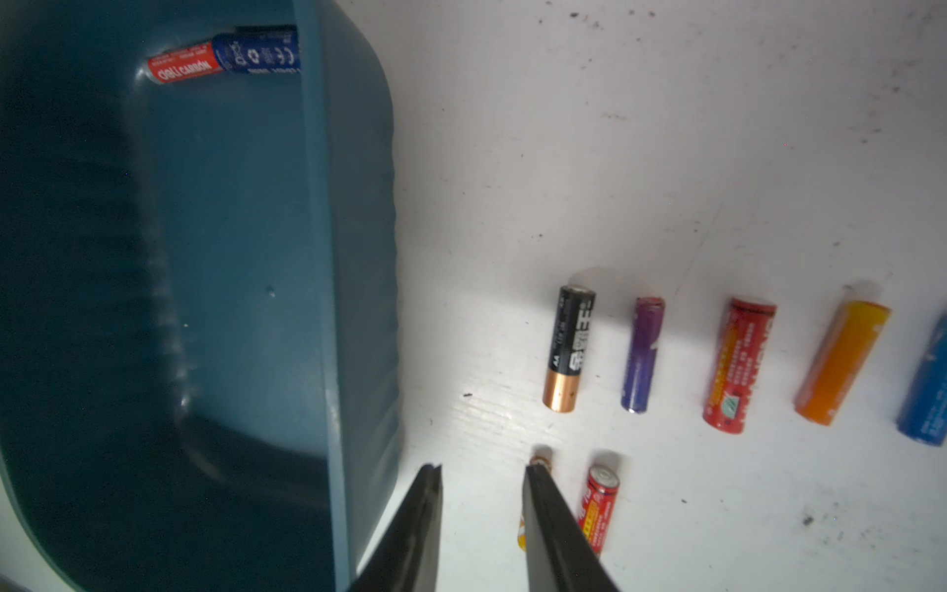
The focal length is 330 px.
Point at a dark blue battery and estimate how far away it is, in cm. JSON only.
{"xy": [261, 52], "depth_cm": 13.4}
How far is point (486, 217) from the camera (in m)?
0.138
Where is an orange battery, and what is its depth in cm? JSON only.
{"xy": [859, 319], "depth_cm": 11.1}
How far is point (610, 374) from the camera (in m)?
0.140
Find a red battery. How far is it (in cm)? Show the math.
Location: (751, 313)
Edge pixels: (718, 429), (754, 298)
Span in the image = √((754 - 718)² + (429 - 298)²) = 136 px
True span ≈ 4.7 cm
Depth = focal length × true span / span in the image = 330 × 4.7 / 136 = 11.4 cm
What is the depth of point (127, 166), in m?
0.160
